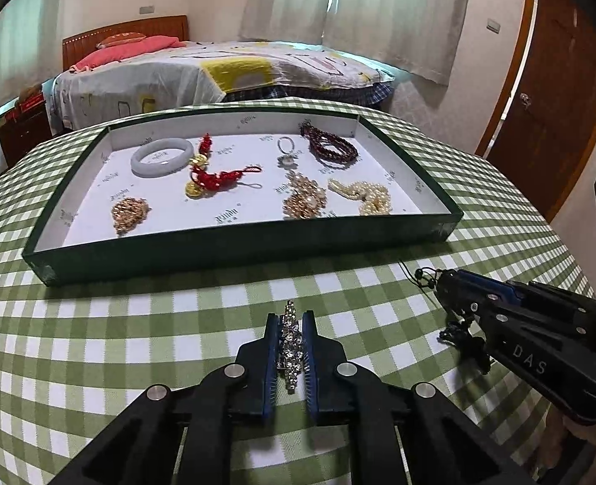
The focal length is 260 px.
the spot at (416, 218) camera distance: 164 millimeters.
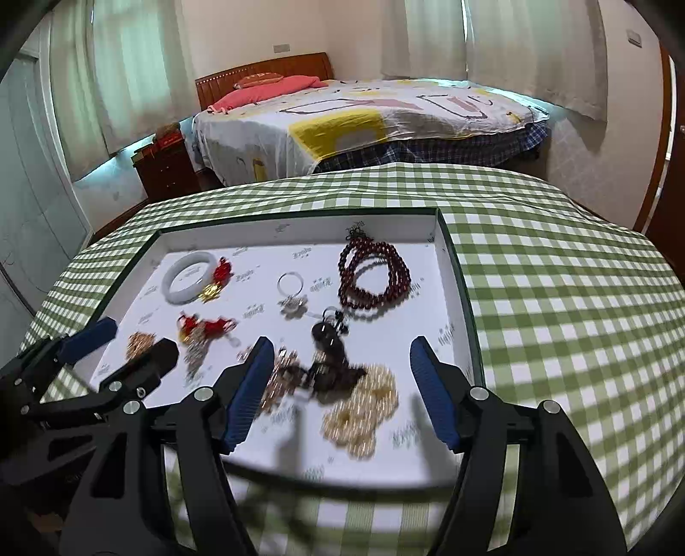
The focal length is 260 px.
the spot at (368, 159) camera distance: 546 millimeters.
